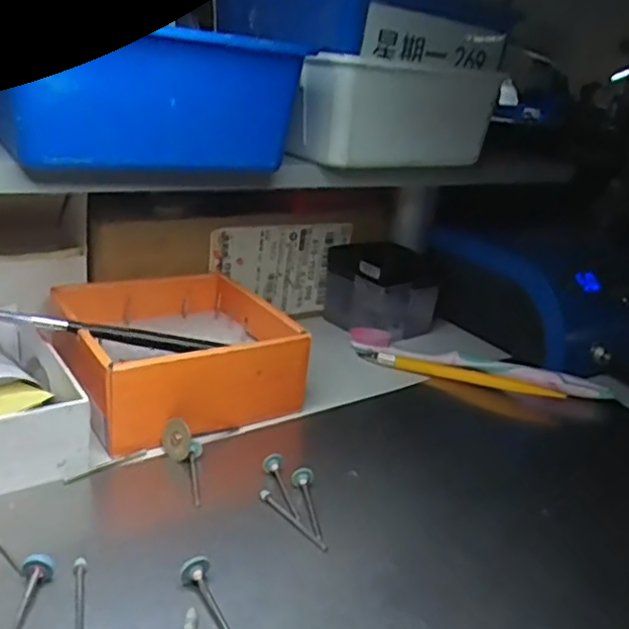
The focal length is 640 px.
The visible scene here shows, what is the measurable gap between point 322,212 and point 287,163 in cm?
16.7

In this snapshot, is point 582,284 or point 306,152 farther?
point 582,284

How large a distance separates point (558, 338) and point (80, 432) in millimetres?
327

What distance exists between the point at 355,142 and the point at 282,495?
0.209 m

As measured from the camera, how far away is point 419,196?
1.790ft

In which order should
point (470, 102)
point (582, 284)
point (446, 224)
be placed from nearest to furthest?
point (470, 102) → point (582, 284) → point (446, 224)

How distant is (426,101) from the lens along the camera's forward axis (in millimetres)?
410

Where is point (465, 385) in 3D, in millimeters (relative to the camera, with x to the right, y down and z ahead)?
(106, 50, 448)

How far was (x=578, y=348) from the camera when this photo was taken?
46.4cm

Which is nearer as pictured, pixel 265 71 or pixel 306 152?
pixel 265 71

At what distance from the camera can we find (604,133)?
0.704 meters

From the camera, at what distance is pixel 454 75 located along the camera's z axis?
411 millimetres

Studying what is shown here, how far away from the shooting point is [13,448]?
11.16 inches

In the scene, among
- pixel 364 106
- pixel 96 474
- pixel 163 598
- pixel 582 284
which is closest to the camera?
pixel 163 598

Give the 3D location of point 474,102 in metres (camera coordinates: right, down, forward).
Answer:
(0.108, -0.143, 0.431)

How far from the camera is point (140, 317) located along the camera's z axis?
0.422 m

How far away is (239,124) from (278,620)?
0.753 feet

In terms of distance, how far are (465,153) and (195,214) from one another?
19.4 cm

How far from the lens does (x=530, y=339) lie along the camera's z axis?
1.552 feet

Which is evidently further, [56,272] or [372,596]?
[56,272]

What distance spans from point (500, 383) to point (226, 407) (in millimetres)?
195

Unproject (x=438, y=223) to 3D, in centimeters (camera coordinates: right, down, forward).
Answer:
(10.5, -7.7, 53.9)

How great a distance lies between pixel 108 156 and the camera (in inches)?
11.74
